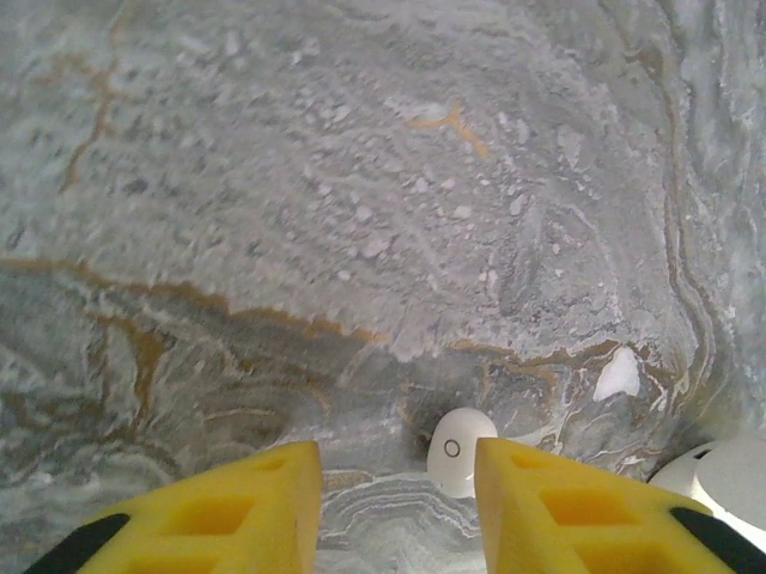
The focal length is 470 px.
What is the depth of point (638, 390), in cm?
15.4
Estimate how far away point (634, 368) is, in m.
0.151
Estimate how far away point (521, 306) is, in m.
0.123
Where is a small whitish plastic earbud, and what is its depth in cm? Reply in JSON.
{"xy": [461, 427], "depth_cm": 11.3}
